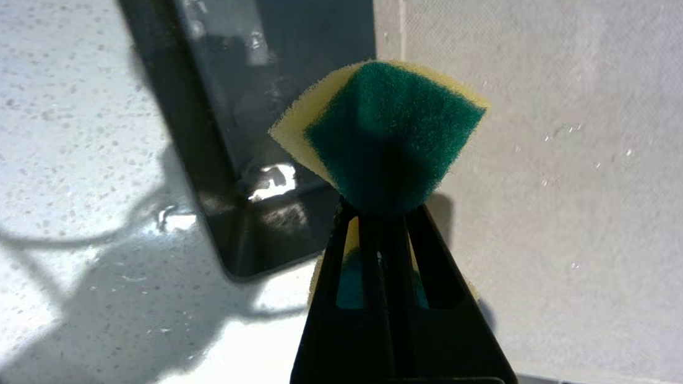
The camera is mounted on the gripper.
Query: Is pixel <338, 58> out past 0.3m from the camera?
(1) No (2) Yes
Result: 2
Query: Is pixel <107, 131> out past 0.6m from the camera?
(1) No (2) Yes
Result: 1
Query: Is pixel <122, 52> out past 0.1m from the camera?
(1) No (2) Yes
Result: 2
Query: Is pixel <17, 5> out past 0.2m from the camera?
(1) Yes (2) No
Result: 1
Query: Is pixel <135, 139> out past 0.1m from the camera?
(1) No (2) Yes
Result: 2
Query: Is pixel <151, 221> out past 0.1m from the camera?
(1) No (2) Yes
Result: 2
